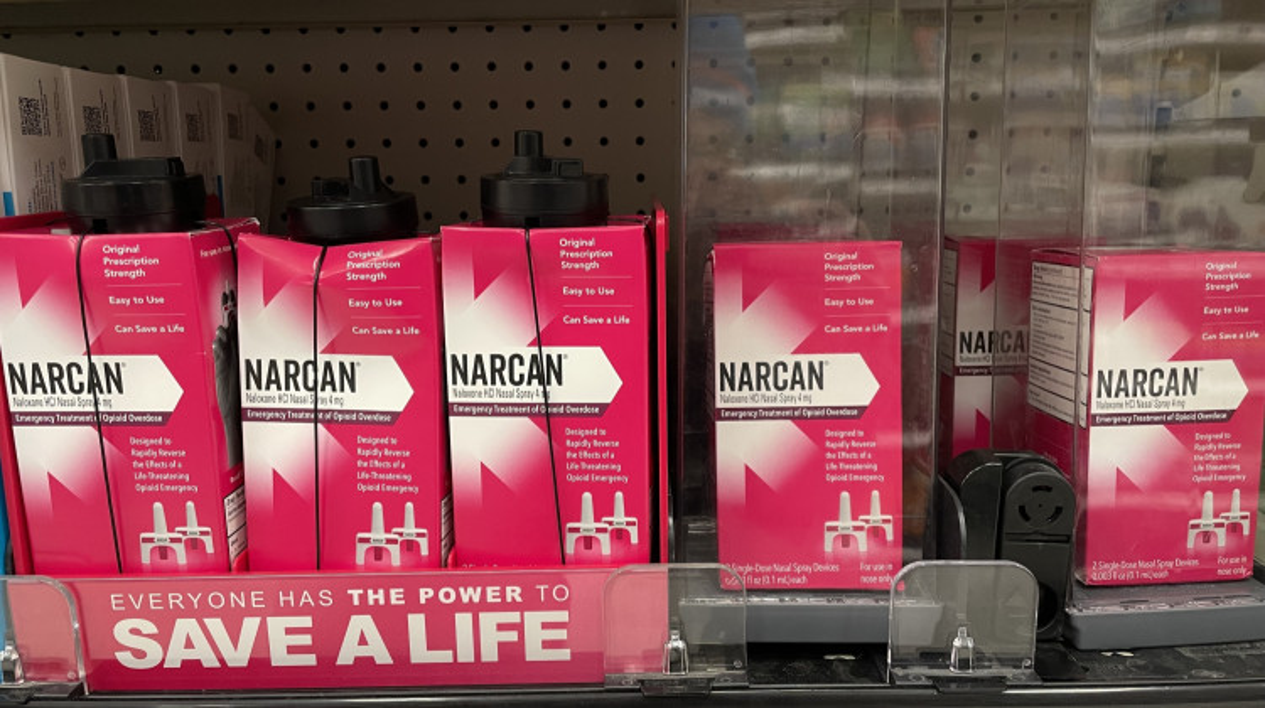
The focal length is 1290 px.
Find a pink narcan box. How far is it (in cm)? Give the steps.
Location: (808, 410)
Opposite edges: (805, 245), (812, 585)
Apparent span = √((812 - 805)² + (585 - 245)²) = 340 px
Actual span ≈ 12.0 cm
Depth = focal length × actual span / apparent span = 1290 × 12.0 / 340 = 45.5 cm
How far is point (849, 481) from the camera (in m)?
0.459
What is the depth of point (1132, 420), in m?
0.462
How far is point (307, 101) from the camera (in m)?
0.653
